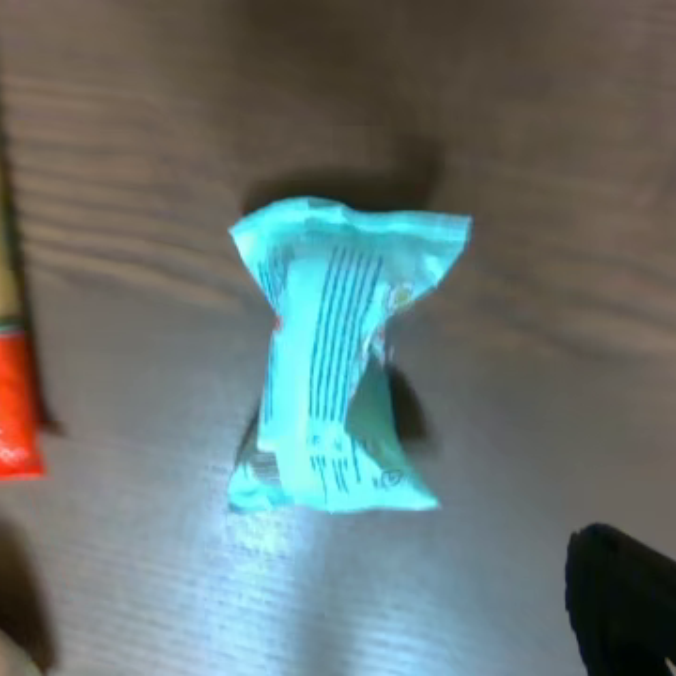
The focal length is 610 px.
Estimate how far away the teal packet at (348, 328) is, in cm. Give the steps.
Actual size ≈ 11.1 cm
Edges: (345, 512), (351, 211)
Size in pixels = √((351 - 345)² + (512 - 211)²) = 301 px
Depth = focal length × actual size / size in pixels = 610 × 11.1 / 301 = 22.5 cm
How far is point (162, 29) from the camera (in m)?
0.238
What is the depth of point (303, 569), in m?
0.269
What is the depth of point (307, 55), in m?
0.234
